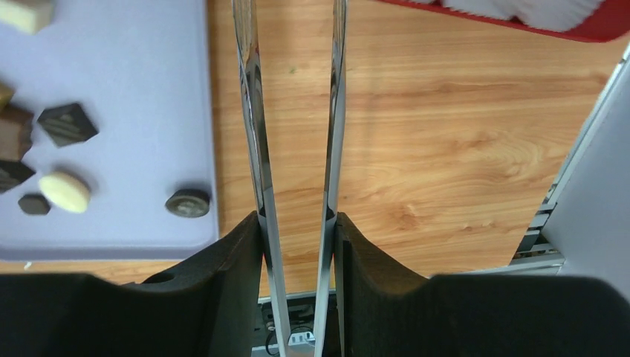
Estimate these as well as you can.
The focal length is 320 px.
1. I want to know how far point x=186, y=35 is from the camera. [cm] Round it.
~21 cm
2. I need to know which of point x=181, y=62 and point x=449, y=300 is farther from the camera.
point x=181, y=62
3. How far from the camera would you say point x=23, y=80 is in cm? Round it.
~21 cm
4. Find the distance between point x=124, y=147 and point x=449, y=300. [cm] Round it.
~28 cm
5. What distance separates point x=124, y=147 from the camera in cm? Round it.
~25 cm
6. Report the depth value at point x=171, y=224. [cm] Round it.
~31 cm
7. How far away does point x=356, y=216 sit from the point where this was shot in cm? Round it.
~33 cm
